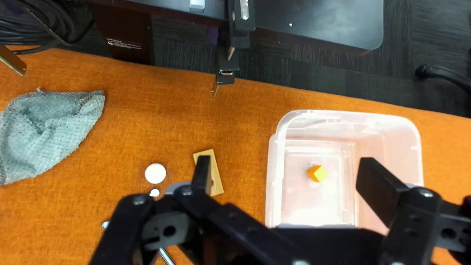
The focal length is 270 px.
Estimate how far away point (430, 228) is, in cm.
8.8
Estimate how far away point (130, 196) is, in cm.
10.8
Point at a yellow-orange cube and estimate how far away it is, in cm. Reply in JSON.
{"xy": [317, 173], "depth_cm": 54.1}
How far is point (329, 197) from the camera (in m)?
0.57
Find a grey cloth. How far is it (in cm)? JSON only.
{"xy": [47, 132], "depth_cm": 45.3}
